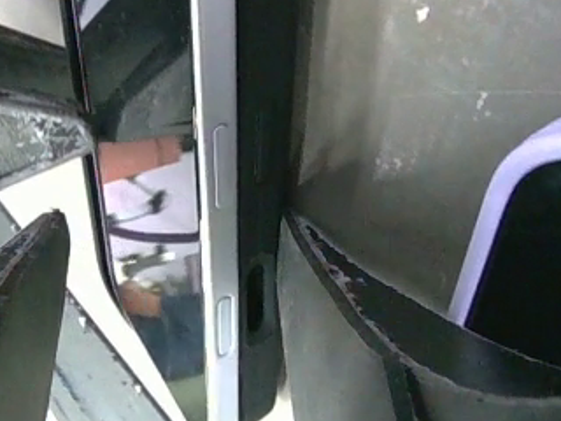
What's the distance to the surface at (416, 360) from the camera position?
0.08 m.

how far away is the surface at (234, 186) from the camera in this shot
0.13 m.

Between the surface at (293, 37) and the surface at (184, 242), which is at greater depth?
The surface at (184, 242).

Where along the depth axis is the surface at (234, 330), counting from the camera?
0.15 m.

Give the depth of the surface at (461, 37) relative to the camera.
0.10 m.

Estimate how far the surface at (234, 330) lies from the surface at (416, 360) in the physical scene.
0.08 m.

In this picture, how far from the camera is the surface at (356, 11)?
0.11 m.

